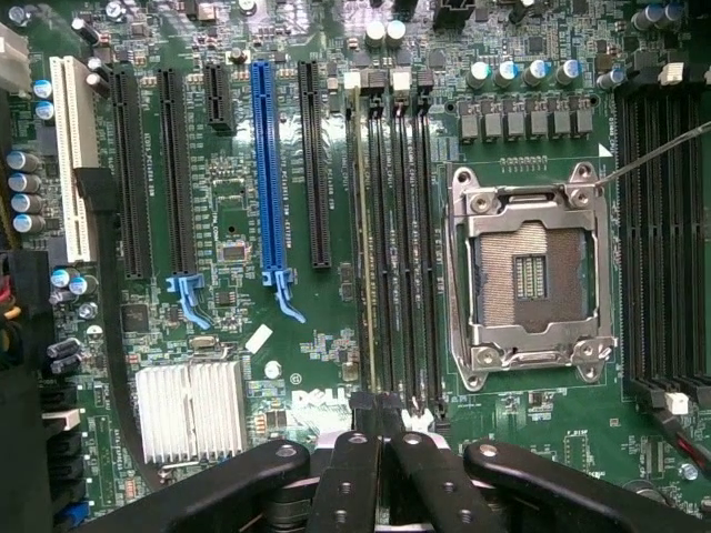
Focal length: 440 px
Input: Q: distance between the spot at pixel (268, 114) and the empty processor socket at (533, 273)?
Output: about 0.140 m
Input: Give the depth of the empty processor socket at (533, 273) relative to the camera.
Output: about 0.204 m
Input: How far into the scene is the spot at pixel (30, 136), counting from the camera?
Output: about 0.197 m
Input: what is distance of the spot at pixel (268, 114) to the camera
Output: about 0.191 m
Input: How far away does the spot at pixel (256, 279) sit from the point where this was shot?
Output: about 0.202 m
